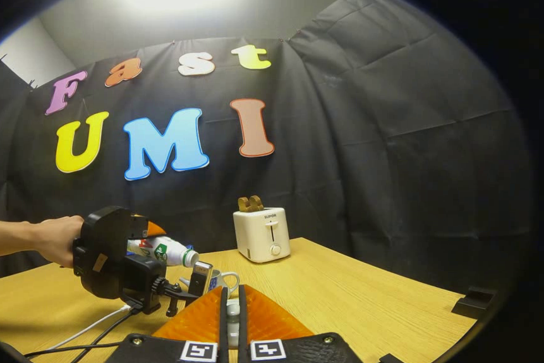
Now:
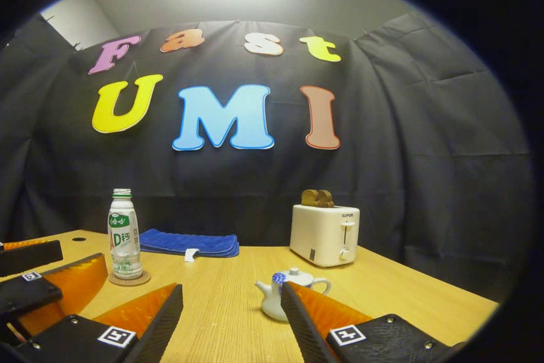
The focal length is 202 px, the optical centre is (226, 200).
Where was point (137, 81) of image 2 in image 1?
[88, 120]
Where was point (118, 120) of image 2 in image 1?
[77, 159]
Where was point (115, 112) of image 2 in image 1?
[74, 152]
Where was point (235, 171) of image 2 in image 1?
[180, 191]
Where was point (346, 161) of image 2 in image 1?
[283, 162]
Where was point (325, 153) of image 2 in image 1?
[261, 159]
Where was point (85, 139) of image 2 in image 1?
[53, 178]
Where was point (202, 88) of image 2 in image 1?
[143, 119]
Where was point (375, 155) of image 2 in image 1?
[310, 153]
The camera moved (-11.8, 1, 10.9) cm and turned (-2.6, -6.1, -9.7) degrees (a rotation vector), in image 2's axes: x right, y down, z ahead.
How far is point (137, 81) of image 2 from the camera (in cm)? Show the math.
In image 1: (88, 120)
Lens distortion: too large to triangulate
Estimated depth ≈ 67.2 cm
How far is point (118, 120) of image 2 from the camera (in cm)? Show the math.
In image 1: (77, 159)
Lens distortion: too large to triangulate
Estimated depth ≈ 65.3 cm
